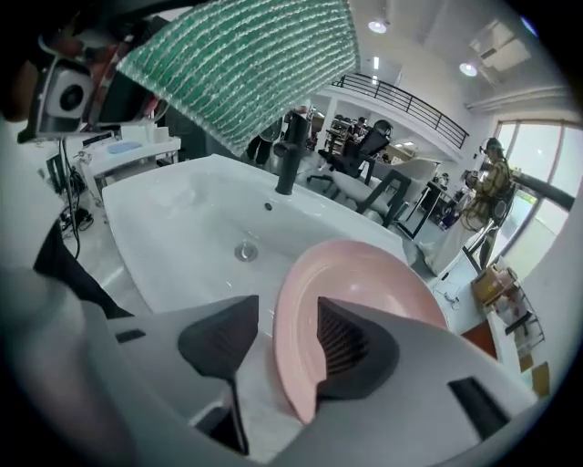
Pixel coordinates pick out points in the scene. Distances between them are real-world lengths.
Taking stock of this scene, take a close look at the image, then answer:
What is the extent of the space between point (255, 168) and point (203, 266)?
0.327 metres

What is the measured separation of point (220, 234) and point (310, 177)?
72.97 inches

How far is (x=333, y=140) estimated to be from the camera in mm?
1425

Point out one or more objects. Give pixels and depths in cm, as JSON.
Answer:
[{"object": "drain", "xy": [245, 252], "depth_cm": 32.5}]

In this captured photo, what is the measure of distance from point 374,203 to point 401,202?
0.430 feet

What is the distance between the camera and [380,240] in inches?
11.69

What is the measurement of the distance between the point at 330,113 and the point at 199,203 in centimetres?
548.0

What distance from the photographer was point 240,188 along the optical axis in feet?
1.129

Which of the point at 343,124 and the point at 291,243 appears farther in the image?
the point at 343,124

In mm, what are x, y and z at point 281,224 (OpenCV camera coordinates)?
(-20, -11, 328)

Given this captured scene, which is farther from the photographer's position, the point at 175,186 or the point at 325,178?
the point at 325,178

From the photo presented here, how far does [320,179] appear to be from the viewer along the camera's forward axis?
6.424 feet

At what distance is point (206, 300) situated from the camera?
0.227 metres

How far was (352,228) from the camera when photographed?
0.990 ft

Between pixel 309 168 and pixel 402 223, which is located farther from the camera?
pixel 309 168

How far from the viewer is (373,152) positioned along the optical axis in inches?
54.84

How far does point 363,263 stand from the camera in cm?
16.1

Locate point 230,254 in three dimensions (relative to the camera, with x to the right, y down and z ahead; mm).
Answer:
(-143, 59, 312)
